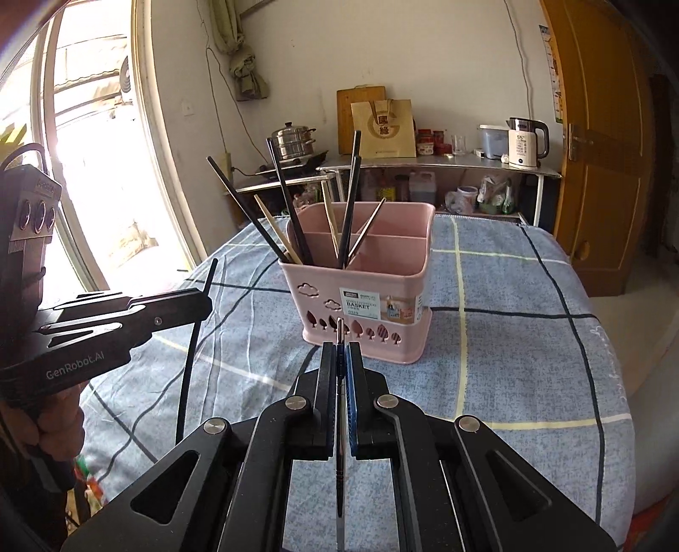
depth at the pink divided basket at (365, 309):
25 centimeters
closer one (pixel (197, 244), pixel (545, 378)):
pixel (545, 378)
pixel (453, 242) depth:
45 centimeters
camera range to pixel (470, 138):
121 centimeters
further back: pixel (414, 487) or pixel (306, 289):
pixel (306, 289)
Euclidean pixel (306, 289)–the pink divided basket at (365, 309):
6 centimeters
